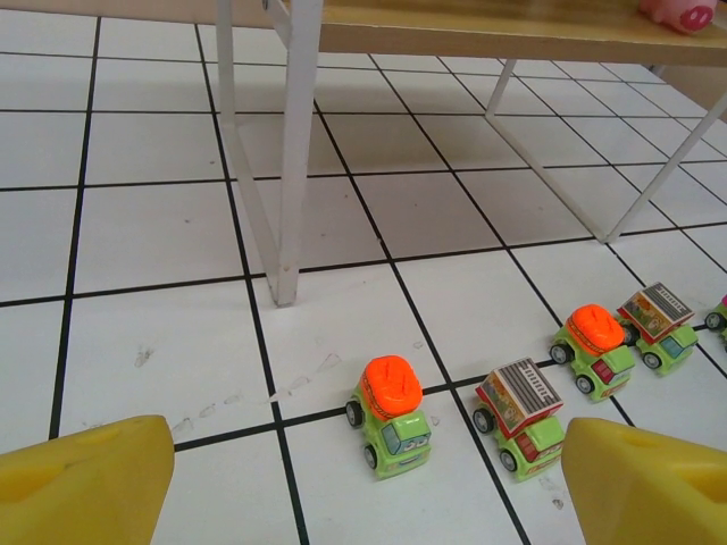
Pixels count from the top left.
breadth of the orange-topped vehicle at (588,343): 0.050 m.
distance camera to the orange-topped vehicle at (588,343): 0.264 m.
